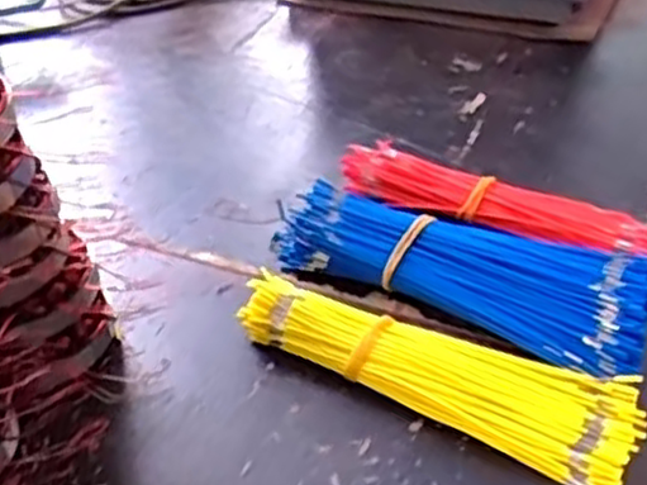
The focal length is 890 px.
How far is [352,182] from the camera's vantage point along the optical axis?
0.67 metres

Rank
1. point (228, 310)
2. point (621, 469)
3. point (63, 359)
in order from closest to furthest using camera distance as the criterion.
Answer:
point (621, 469) < point (63, 359) < point (228, 310)

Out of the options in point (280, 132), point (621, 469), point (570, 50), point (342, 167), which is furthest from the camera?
point (570, 50)

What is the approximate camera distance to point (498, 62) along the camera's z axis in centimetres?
85.0

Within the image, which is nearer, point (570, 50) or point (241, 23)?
point (570, 50)

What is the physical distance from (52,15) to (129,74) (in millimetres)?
214

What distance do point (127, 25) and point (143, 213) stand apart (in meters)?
0.38

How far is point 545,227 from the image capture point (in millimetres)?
615

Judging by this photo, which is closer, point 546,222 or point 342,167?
point 546,222

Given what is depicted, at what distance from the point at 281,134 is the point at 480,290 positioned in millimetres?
280

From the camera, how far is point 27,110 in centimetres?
81.9

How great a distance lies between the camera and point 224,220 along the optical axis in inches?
26.19

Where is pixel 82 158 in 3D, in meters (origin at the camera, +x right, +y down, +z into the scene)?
(-0.202, -0.070, 0.743)

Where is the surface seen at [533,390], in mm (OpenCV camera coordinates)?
(116, 82, 493)

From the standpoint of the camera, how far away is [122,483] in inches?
19.02

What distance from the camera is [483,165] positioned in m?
0.72

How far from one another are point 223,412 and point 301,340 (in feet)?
0.20

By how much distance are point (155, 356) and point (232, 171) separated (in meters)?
0.21

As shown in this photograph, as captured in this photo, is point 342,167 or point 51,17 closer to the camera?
point 342,167

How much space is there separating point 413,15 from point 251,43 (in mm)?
169

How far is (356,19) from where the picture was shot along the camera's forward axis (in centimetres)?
92.7

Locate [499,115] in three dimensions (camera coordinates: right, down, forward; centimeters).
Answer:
(15.2, -11.0, 77.2)

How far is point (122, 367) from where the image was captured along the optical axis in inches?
21.53
